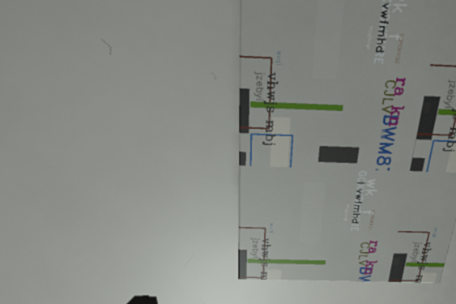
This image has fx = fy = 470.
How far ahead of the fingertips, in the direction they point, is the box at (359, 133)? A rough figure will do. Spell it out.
Four inches
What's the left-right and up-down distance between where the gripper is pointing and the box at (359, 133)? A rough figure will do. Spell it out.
Right by one inch, up by zero inches
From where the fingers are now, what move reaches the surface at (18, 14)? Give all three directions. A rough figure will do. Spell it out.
Left by five inches, up by two inches, forward by six inches
